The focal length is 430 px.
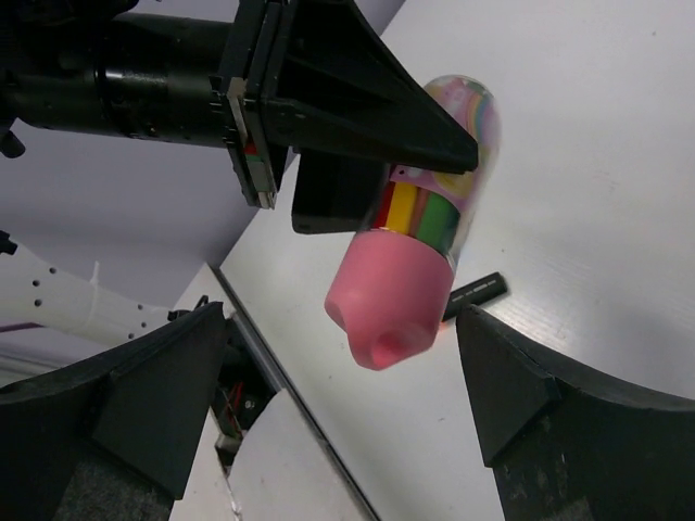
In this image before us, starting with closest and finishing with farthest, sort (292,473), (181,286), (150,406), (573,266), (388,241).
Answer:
(150,406) → (388,241) → (573,266) → (292,473) → (181,286)

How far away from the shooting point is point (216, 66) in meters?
0.175

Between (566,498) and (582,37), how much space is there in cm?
55.9

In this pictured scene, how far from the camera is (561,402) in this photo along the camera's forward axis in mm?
72

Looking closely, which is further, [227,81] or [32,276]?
[32,276]

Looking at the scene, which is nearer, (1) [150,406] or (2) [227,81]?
(1) [150,406]

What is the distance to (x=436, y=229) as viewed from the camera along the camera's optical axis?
15.1 cm

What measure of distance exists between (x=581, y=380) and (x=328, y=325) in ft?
1.613

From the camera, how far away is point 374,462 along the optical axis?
1.409ft

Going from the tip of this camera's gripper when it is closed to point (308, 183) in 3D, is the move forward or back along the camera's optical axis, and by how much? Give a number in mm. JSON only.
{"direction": "forward", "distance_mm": 66}

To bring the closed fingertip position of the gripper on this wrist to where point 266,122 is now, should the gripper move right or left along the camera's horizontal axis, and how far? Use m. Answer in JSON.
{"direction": "left", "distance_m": 0.026}

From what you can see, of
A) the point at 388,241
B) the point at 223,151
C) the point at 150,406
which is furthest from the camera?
the point at 223,151

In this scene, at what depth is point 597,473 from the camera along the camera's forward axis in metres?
0.062

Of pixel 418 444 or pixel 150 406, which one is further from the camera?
pixel 418 444

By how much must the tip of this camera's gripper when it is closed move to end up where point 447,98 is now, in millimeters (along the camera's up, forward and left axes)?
(85, 26, -43)

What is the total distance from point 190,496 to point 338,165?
0.588 meters

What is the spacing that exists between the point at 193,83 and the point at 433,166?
0.348ft

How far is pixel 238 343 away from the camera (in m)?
0.651

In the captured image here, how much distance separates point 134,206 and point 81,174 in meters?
0.093

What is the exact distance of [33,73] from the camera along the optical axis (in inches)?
7.01

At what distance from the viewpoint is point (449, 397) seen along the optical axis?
407 mm

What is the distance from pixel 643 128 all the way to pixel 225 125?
0.403 metres

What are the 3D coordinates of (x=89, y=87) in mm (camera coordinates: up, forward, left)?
(72, 178, 113)

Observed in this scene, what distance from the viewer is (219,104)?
0.496 feet

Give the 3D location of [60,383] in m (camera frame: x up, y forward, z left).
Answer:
(-0.023, 0.076, 0.054)

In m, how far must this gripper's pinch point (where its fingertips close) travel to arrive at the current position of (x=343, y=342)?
0.391

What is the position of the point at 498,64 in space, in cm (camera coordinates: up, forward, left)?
(25.6, 56.2, -18.8)
